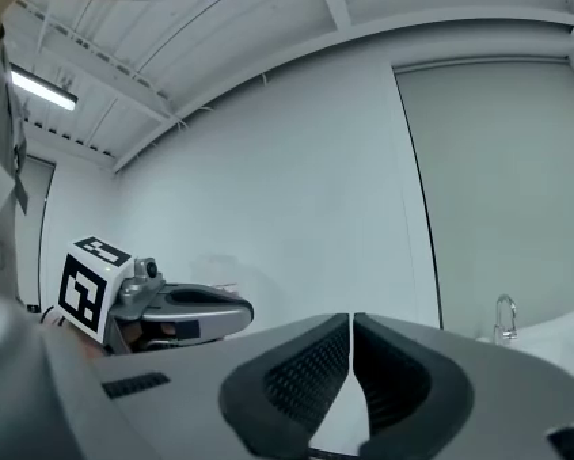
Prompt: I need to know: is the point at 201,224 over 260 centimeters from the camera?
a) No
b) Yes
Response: a

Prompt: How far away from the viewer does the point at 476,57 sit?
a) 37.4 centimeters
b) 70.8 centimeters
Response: b

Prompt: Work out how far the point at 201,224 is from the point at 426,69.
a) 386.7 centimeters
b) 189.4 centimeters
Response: b

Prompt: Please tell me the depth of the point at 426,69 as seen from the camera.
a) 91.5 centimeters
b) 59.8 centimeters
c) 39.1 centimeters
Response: a

